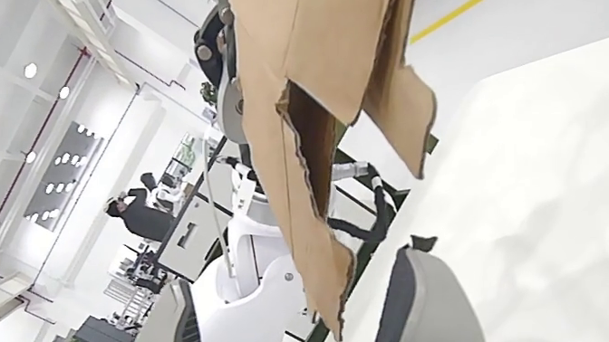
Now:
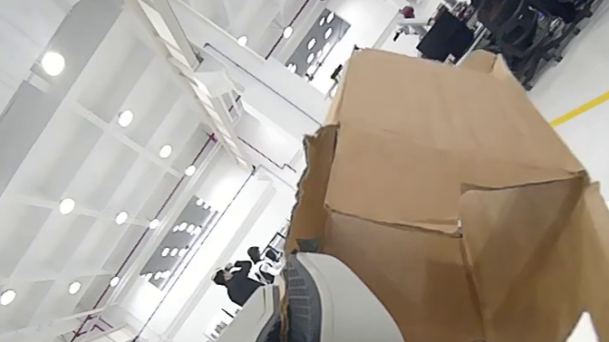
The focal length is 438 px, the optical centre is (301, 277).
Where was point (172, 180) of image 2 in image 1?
[44, 105]
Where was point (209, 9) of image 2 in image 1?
out of view
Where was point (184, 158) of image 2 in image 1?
[54, 78]
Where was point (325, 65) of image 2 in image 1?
out of view
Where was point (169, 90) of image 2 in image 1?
out of view
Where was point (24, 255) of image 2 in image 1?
out of view
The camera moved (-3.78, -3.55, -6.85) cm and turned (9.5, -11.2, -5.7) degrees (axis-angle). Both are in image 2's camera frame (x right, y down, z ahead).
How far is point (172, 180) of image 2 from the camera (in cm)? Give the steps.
Match in image 1: (44, 105)
Lens distortion: small
Corrected for the turn = (44, 105) rotated by (-9.5, 11.2, 5.7) degrees = (170, 178)
Shift in x = 170 - 172 = -2 px, too small to triangulate
Estimated depth ≈ 629.9 cm
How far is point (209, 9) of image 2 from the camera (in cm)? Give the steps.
Match in image 1: out of view, so can't triangulate
Estimated depth ≈ 500.7 cm
